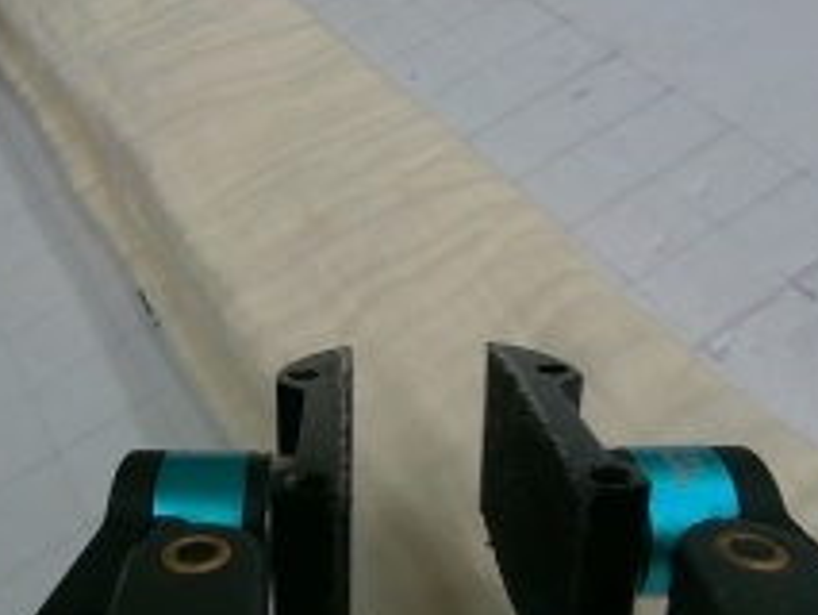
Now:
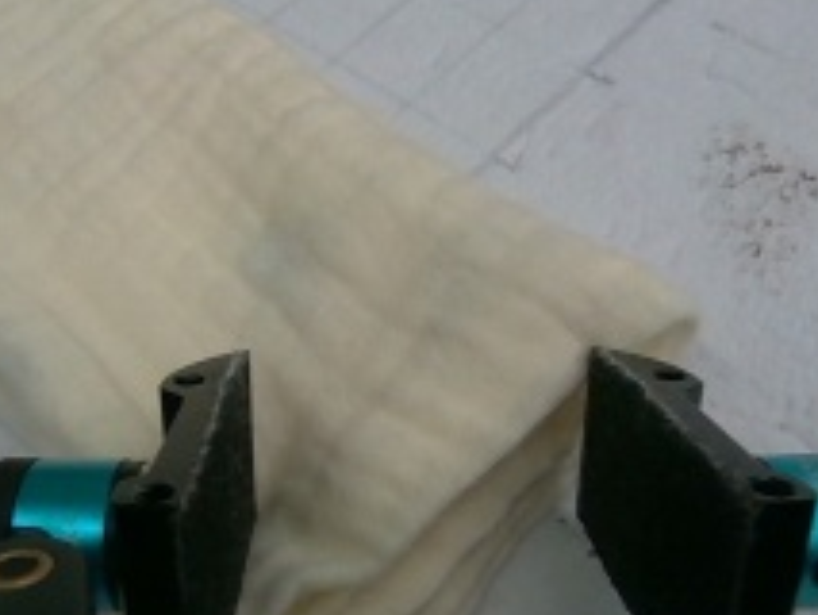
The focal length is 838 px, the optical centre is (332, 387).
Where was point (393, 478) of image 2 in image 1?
hidden
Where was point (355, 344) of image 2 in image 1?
hidden
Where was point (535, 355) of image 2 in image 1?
hidden
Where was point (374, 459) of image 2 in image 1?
hidden
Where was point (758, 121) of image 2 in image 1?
out of view
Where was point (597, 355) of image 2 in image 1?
on the gripper
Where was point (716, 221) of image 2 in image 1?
out of view
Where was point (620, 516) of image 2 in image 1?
on the gripper
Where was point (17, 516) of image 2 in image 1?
on the gripper
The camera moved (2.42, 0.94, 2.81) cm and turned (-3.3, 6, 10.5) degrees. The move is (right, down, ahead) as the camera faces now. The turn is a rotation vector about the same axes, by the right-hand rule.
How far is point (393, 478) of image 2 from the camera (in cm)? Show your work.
In image 1: hidden, so can't triangulate
Estimated depth ≈ 10.2 cm
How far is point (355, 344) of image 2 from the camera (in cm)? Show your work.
In image 1: hidden, so can't triangulate
Estimated depth ≈ 11.9 cm
